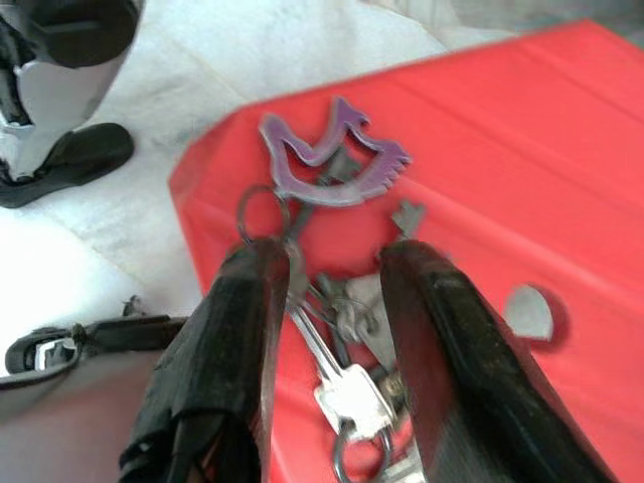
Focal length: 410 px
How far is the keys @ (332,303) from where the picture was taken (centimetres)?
Estimated at 14.2 cm.
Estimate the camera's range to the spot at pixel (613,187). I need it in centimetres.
Close to 17.6 cm.
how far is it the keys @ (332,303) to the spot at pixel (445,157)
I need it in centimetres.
Around 7.6 cm, point to point.
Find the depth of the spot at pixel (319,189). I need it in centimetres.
I'd estimate 15.0 cm.
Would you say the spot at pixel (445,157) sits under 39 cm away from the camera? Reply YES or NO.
YES.
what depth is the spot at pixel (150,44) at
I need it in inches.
It's roughly 23.8 in from the lens.
